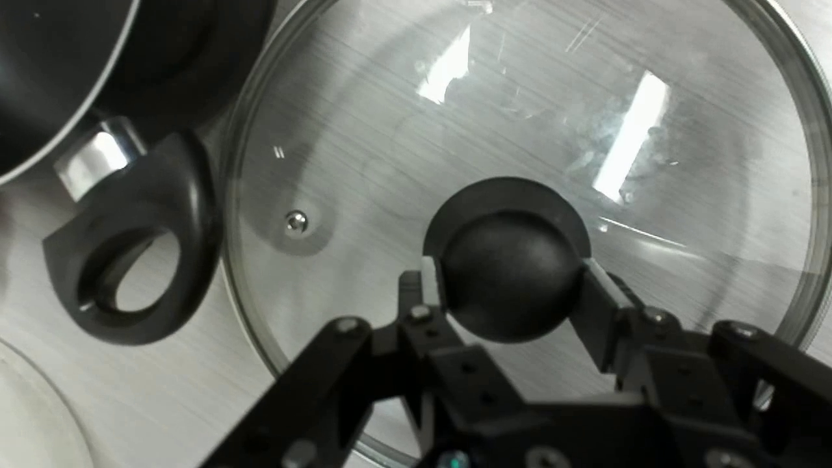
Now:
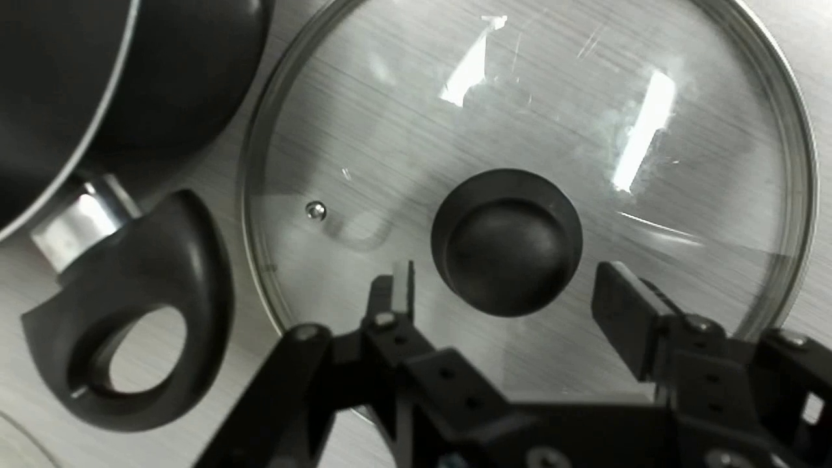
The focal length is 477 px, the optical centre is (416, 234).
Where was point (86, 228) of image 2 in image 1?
[100, 161]
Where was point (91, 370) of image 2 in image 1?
[98, 288]
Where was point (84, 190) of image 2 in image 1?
[100, 128]
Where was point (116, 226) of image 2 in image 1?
[126, 161]
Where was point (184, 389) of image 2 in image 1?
[174, 307]
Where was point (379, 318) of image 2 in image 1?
on the gripper
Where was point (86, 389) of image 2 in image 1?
[92, 303]
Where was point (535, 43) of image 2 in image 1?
[525, 27]
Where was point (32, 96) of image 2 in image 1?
[69, 60]
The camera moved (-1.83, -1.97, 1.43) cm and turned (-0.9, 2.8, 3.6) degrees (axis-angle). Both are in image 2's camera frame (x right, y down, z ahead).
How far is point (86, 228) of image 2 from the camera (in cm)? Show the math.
In image 1: (100, 161)
Lens distortion: small
With the camera's turn undone = (100, 161) rotated by (0.9, -2.8, -3.6) degrees = (60, 172)
Parallax in y = 172 − 228 = -56 px
Pixels from centre = 172 − 234 = -62 px
Depth = (focal length × move down − pixels from centre × move ahead) / parallax = (477 × (-1.97) − (-62) × 1.43) / (-56) = (-939.69 − (-88.66)) / (-56) = -851.03 / (-56) = 15.2 cm
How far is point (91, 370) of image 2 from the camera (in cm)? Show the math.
In image 1: (98, 288)
Lens distortion: small
With the camera's turn undone = (98, 288) rotated by (0.9, -2.8, -3.6) degrees = (68, 303)
Parallax in y = 303 − 370 = -67 px
Pixels from centre = 303 − 234 = 69 px
Depth = (focal length × move down − pixels from centre × move ahead) / parallax = (477 × (-1.97) − 69 × 1.43) / (-67) = (-939.69 − 98.67) / (-67) = -1038.36 / (-67) = 15.5 cm
